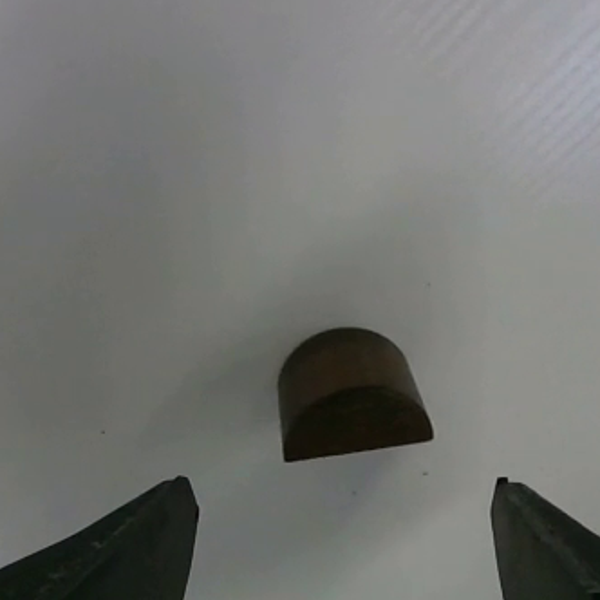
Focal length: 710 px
Input: Quick one: depth of the loose dark brown half-round block at (353, 393)?
Output: 6 in.
Input: Determine whether the loose dark brown half-round block at (353, 393) is wider than 3 in.
[1] No
[2] Yes
Output: [1] No
